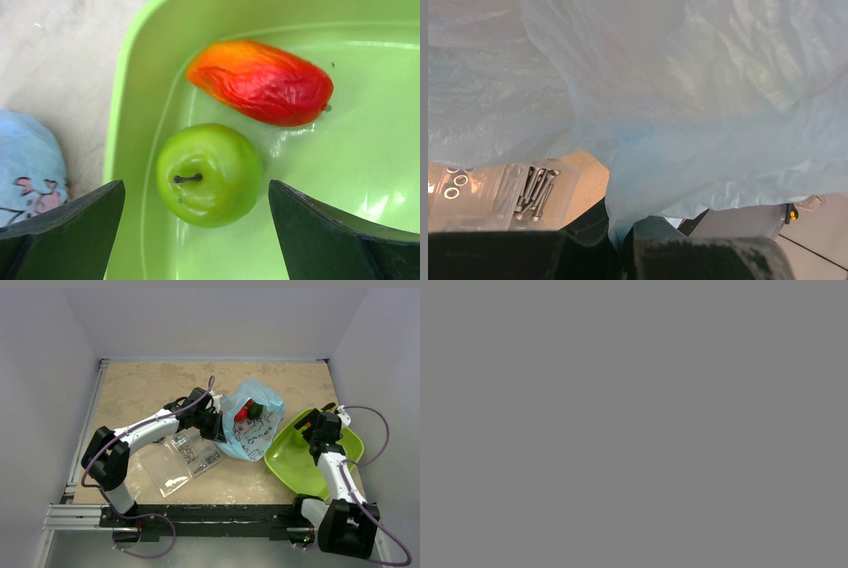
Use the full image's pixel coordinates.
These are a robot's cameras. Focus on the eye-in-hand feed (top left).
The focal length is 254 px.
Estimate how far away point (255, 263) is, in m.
0.223
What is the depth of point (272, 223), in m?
0.218
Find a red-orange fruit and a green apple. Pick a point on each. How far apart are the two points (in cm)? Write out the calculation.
Red-orange fruit: at (261, 81), depth ≈ 17.4 cm
Green apple: at (209, 174), depth ≈ 17.4 cm
Offset in the image plane ≈ 7.3 cm
Depth offset = 17.4 − 17.4 = 0.0 cm
Distance = √(offset in the image plane² + depth offset²) = √(7.3² + 0.0²) = 7.3 cm
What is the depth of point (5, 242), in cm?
5.6
